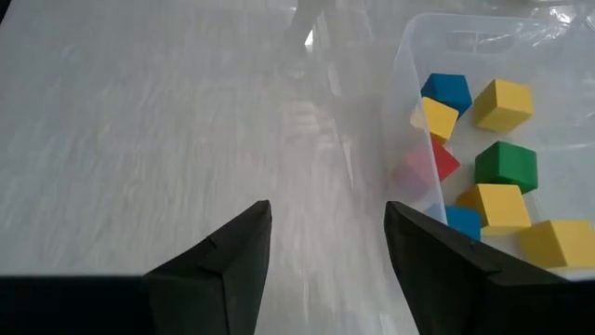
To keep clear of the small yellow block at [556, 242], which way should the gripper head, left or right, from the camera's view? left
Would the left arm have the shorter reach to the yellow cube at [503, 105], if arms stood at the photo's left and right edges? no
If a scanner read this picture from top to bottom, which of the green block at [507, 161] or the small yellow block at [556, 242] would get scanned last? the small yellow block
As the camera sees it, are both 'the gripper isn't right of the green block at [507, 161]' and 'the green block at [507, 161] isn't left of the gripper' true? yes
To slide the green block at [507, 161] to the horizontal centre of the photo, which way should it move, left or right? left
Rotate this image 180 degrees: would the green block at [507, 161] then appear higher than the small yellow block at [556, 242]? no
